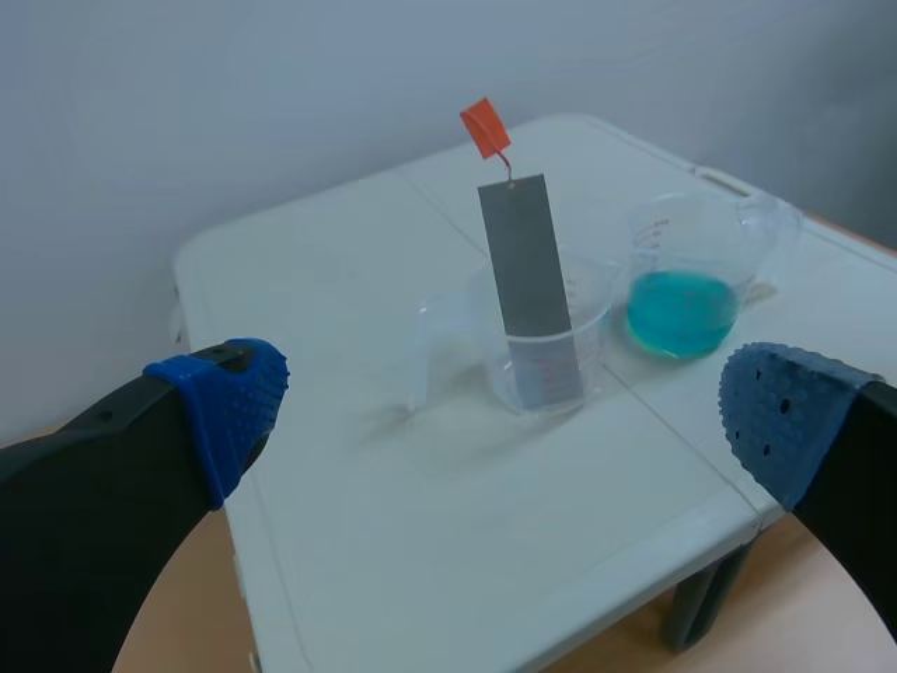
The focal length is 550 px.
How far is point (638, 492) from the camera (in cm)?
32.4
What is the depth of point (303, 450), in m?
0.37
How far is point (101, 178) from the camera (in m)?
0.61
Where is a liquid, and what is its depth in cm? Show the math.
Location: (680, 311)
Opposite edges: (628, 303), (732, 323)
Apparent size = √((732 - 628)² + (323 - 303)²) = 106 px
Actual size ≈ 7.3 cm
Depth = focal length × actual size / apparent size = 550 × 7.3 / 106 = 37.9 cm
